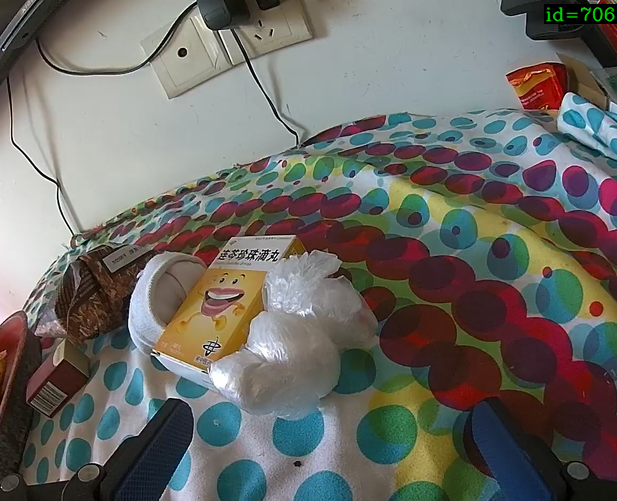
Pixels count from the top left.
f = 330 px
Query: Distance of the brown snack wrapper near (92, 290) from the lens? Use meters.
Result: 0.201 metres
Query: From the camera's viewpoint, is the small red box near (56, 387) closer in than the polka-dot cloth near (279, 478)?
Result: No
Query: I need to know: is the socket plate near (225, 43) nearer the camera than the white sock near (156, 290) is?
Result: No
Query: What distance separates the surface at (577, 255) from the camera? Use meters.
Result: 0.125 metres
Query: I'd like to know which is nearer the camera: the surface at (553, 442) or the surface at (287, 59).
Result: The surface at (553, 442)
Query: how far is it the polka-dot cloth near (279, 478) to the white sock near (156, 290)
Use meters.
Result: 0.114 metres
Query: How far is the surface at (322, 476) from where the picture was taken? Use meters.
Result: 0.102 metres
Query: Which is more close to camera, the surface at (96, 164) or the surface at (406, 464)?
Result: The surface at (406, 464)
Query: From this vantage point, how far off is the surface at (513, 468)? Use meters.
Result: 0.062 metres
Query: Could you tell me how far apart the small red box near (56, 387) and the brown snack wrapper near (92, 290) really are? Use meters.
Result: 0.084 metres
